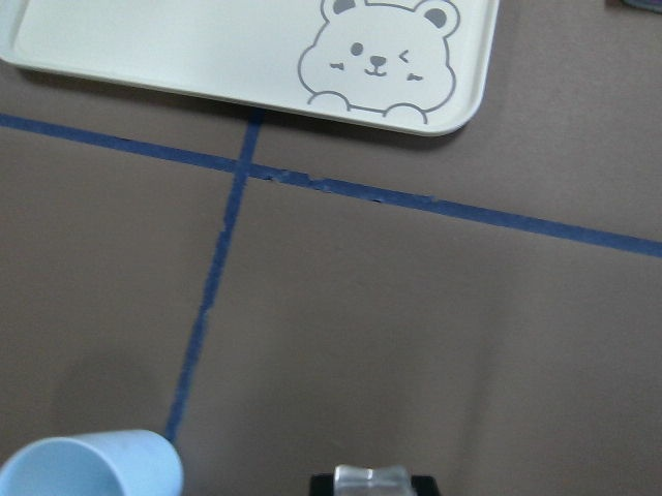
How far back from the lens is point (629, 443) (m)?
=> 0.283 m
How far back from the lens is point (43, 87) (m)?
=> 0.372 m
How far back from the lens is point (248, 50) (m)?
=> 0.354 m
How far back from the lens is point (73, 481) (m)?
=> 0.284 m
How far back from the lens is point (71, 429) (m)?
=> 0.319 m
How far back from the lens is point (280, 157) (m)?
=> 0.339 m
